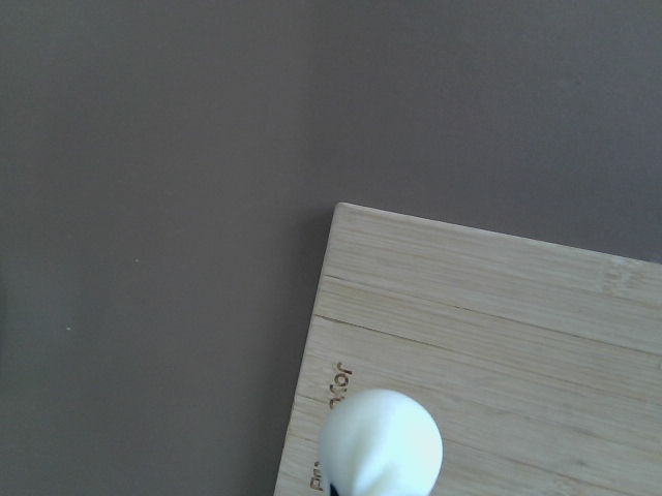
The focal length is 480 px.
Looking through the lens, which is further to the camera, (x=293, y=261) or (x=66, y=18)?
(x=66, y=18)

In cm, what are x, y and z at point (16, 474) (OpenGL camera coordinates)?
(-22.0, -15.9, -33.0)

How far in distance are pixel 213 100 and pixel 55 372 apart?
21.2 cm

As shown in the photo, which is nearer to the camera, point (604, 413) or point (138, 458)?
point (604, 413)

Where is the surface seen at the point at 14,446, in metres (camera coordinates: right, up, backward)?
(-0.221, -0.140, -0.331)

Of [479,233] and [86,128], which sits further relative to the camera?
[86,128]

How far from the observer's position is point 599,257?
0.232m

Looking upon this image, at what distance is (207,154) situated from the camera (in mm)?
301

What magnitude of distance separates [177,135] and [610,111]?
25.0 cm

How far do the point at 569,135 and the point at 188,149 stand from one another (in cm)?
22.2

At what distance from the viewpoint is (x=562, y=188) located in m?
0.251

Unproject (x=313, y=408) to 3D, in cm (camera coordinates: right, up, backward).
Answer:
(-1.0, -8.8, -26.1)

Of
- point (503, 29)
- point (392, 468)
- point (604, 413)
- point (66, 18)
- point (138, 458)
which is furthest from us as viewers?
point (66, 18)

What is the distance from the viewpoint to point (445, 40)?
268 mm

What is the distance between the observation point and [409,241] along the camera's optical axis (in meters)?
0.253

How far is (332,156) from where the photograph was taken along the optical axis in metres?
0.281

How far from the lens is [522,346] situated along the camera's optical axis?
237 mm

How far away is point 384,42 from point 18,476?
0.377 meters

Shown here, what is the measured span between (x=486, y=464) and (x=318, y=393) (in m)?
0.092

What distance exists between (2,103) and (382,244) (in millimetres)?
293

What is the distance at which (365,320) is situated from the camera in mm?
256

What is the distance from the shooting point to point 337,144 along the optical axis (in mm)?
281

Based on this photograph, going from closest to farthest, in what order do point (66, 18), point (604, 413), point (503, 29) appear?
1. point (604, 413)
2. point (503, 29)
3. point (66, 18)
